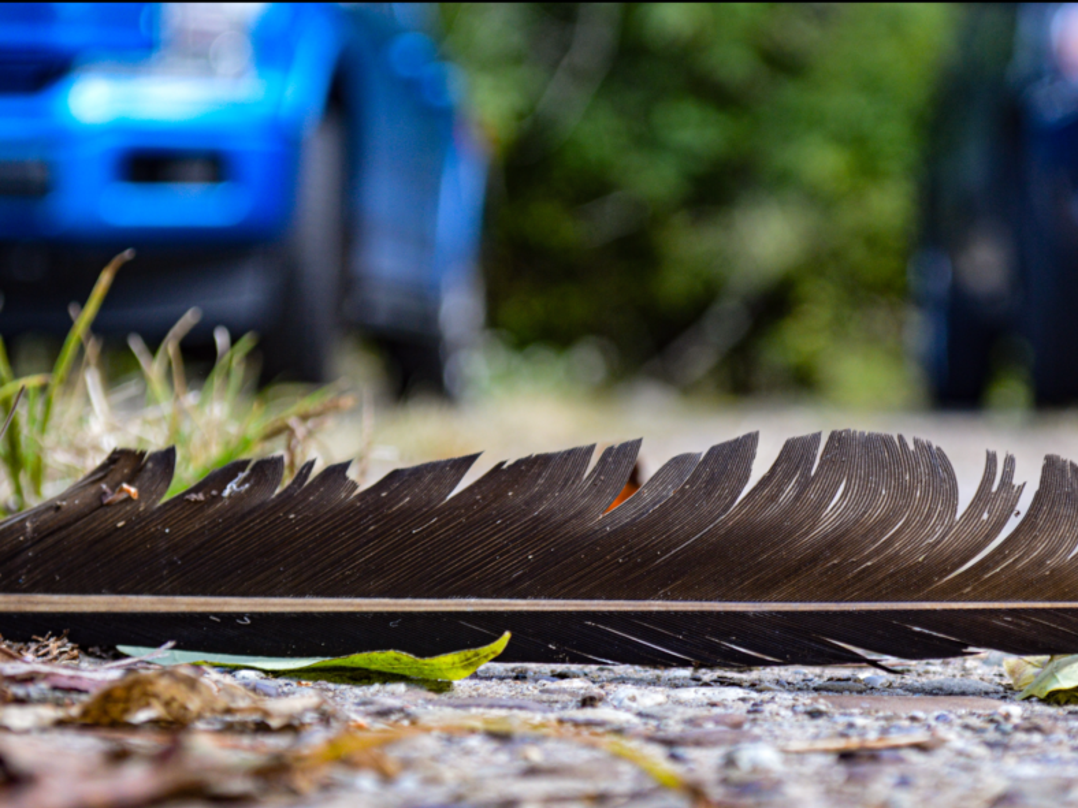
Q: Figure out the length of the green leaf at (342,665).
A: 51mm
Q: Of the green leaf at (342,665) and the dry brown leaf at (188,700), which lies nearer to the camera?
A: the dry brown leaf
